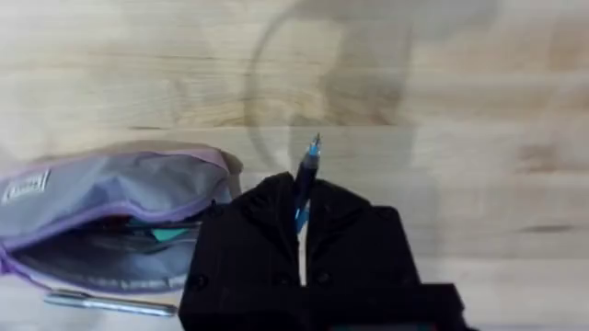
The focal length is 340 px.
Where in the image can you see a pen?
[308,175]

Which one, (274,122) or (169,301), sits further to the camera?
(169,301)

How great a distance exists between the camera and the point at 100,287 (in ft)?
0.907

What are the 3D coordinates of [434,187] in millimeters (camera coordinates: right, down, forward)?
(132, 26, 327)

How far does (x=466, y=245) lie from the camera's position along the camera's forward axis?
34.3cm

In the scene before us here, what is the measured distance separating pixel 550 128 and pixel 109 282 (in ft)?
1.346

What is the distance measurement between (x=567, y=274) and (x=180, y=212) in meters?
0.386

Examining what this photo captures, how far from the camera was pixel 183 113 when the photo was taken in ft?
1.039

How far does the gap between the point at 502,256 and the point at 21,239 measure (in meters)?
0.427

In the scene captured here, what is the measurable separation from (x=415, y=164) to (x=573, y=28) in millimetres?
170

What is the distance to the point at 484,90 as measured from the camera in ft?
0.984

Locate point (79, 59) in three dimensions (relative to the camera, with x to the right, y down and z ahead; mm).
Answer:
(-200, -93, 307)

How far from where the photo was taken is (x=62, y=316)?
38.5 cm

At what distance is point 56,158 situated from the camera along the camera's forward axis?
33.5cm

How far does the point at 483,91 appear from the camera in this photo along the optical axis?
0.300 m

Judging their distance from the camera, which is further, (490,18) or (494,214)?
(494,214)

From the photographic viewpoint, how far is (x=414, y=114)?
308mm
